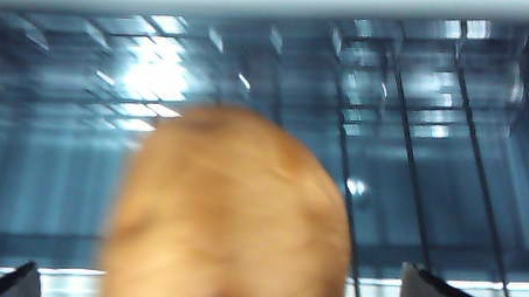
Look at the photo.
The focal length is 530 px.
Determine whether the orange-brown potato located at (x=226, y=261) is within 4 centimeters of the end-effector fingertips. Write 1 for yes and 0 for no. 1
